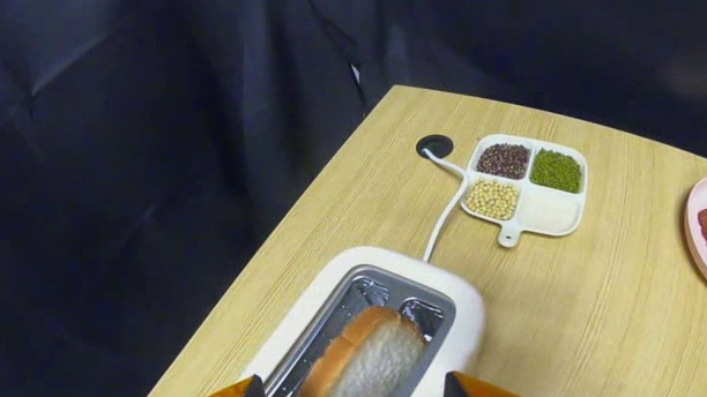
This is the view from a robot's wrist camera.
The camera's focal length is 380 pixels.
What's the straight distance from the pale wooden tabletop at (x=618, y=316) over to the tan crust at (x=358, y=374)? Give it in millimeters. 316 millimeters.
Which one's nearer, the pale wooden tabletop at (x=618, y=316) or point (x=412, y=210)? The pale wooden tabletop at (x=618, y=316).
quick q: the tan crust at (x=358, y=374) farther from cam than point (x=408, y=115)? No.
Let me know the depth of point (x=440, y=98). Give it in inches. 25 inches.
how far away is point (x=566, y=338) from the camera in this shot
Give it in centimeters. 32 centimeters.
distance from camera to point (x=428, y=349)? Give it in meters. 0.20 meters.
